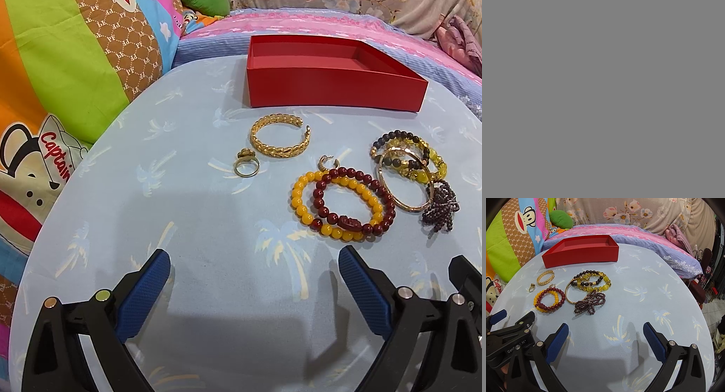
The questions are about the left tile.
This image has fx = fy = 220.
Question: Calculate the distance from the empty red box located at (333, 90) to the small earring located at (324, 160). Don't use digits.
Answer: four inches

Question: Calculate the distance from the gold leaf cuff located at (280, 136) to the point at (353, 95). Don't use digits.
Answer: four inches

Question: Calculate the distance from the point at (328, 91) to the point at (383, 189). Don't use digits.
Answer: five inches

